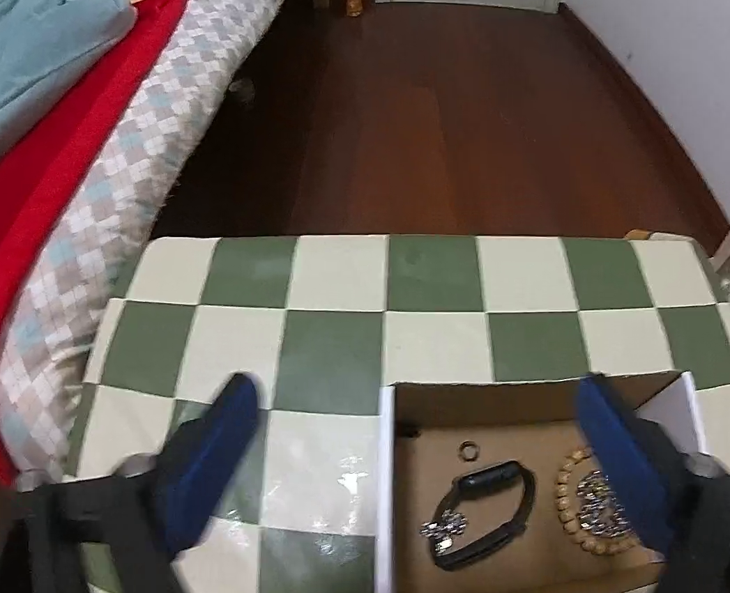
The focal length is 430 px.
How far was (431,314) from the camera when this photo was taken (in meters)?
0.319

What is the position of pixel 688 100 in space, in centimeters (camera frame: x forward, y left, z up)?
(90.6, -95.7, 57.2)

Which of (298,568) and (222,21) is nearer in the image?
(298,568)

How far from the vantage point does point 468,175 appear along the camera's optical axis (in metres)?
1.044

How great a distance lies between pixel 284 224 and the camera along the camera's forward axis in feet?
3.235

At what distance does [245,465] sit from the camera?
0.265 meters

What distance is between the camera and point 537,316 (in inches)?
12.25

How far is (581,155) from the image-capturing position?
3.548ft

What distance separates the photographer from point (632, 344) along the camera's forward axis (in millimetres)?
290

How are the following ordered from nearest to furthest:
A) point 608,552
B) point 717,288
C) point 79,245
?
point 608,552, point 717,288, point 79,245

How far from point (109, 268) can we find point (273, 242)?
19.1 cm

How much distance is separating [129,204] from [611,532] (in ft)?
1.765

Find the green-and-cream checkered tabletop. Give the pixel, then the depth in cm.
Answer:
(337,327), 31.9 cm

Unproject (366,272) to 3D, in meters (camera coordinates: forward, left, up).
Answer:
(0.343, -0.001, 0.019)

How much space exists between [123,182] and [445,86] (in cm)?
117.0

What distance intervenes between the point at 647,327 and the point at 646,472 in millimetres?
285

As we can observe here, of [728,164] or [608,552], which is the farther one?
[728,164]

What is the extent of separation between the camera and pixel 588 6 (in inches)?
55.22
